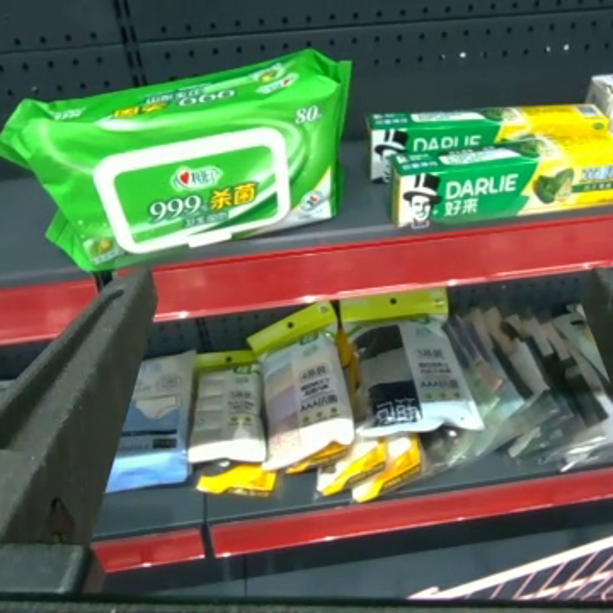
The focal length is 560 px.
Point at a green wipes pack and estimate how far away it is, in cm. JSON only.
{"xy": [183, 162], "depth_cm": 34.0}
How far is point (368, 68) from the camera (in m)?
0.626
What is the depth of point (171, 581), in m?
0.783
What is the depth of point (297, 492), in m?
0.741
